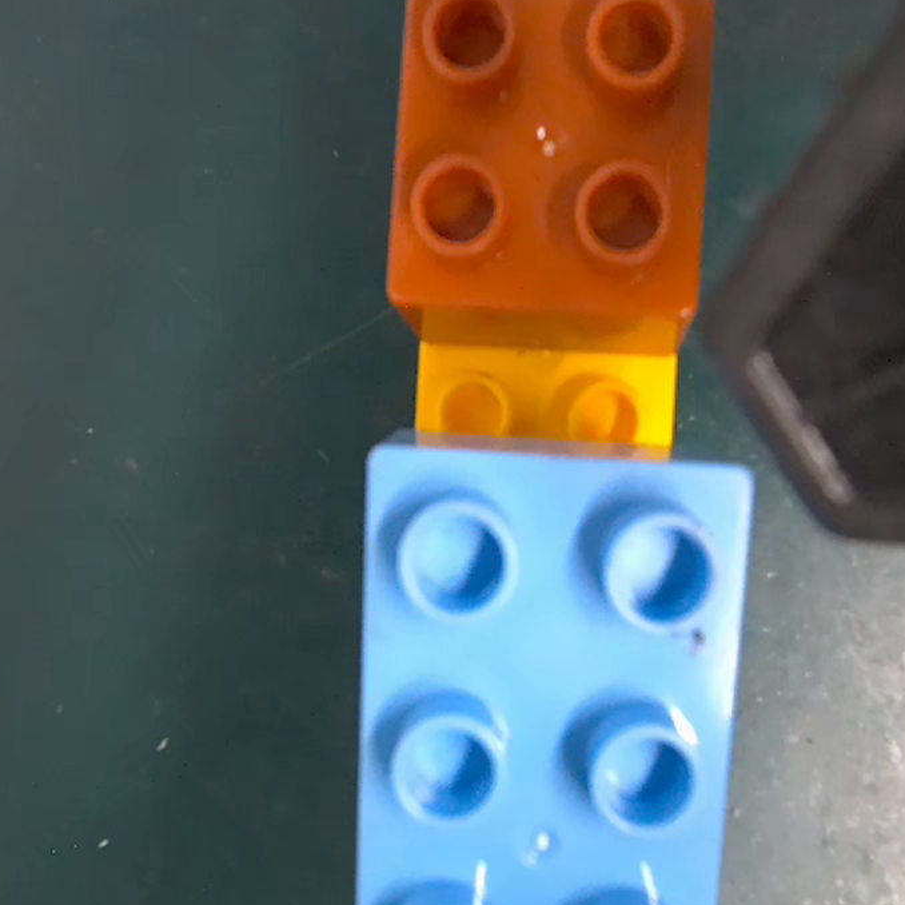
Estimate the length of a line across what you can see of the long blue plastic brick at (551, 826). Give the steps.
Actual size ≈ 3.2 cm
Endpoints: (360, 813), (721, 838)
Size in pixels = sqrt((721 - 360)^2 + (838 - 813)^2) = 362 px
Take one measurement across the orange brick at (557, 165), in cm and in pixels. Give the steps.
Actual size ≈ 2.9 cm
Endpoints: (395, 157), (704, 173)
Size in pixels = sqrt((704 - 395)^2 + (173 - 157)^2) = 309 px
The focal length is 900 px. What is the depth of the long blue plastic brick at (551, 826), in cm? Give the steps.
Distance from the camera = focal length * actual size / size in pixels = 900 * 3.2 / 362 = 8.0 cm
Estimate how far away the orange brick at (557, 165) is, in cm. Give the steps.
Distance from the camera = focal length * actual size / size in pixels = 900 * 2.9 / 309 = 8.4 cm
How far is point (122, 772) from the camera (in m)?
0.147
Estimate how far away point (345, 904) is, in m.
0.144
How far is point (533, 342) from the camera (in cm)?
9.0
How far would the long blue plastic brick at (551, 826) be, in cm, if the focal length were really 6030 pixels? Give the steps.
Distance from the camera = focal length * actual size / size in pixels = 6030 * 3.2 / 362 = 53.3 cm
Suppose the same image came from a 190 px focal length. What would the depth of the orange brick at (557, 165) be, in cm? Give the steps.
Distance from the camera = focal length * actual size / size in pixels = 190 * 2.9 / 309 = 1.8 cm
